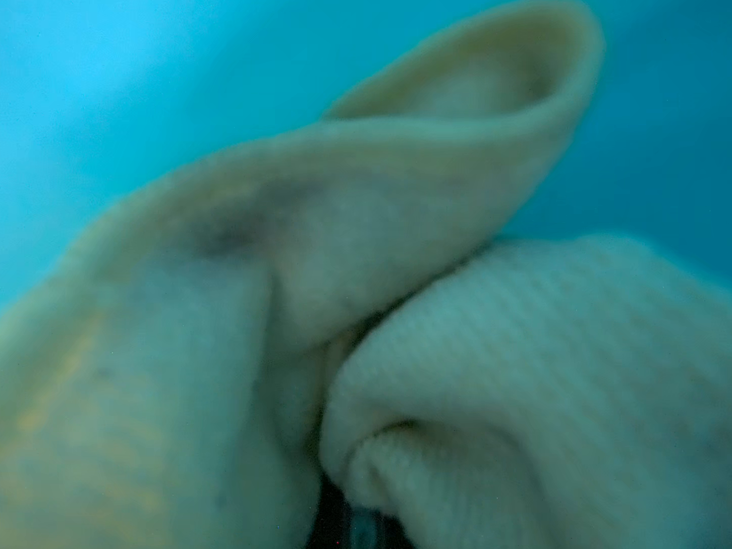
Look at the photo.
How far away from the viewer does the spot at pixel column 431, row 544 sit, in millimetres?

67 millimetres

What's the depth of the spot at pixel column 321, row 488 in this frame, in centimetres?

8.5 centimetres

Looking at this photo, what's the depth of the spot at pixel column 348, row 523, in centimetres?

7.4 centimetres

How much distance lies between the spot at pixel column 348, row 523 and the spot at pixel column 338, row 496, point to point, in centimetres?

1.1 centimetres

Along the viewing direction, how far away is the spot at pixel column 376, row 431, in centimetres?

8.0 centimetres

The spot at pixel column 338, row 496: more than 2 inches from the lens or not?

yes

